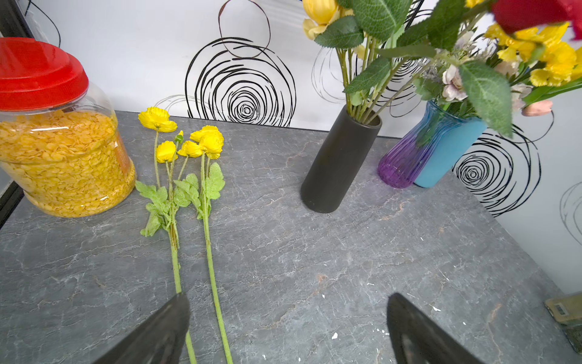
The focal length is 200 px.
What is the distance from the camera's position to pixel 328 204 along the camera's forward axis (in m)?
0.44

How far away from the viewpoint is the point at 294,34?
51.4cm

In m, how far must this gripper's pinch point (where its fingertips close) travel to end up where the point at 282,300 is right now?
0.27

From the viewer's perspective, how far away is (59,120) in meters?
0.24

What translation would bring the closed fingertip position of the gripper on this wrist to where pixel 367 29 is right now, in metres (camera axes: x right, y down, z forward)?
(0.069, -0.179, 0.085)

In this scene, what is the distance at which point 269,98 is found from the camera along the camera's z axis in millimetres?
613

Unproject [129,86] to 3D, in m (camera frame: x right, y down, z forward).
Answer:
(-0.395, -0.227, 0.505)

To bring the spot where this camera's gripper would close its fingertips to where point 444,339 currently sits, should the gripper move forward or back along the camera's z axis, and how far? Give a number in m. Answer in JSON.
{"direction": "back", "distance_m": 0.030}

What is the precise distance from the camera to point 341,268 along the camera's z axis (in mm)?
391

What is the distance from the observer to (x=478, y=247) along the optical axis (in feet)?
1.73

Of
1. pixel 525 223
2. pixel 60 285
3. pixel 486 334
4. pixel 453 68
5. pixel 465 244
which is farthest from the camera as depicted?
pixel 525 223

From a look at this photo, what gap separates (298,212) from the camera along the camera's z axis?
0.45m

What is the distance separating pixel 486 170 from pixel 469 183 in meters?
0.06

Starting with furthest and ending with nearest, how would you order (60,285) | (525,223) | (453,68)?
1. (525,223)
2. (453,68)
3. (60,285)

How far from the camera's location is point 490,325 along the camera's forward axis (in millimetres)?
396

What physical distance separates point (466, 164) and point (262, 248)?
0.82 meters

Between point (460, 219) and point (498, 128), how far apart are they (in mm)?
573

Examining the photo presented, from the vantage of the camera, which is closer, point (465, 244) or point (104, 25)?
point (104, 25)

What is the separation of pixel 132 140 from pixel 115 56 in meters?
0.18

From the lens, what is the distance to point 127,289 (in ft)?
0.94

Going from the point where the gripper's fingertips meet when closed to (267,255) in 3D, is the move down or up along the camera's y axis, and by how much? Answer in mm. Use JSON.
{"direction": "down", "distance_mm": 71}

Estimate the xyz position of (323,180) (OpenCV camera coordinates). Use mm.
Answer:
(69, -6, 403)

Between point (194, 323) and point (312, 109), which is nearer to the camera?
point (194, 323)

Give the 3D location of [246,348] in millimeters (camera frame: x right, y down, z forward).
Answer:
(-58, 211, 280)

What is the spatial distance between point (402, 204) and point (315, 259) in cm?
31.7

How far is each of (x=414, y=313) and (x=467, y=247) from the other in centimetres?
60.6
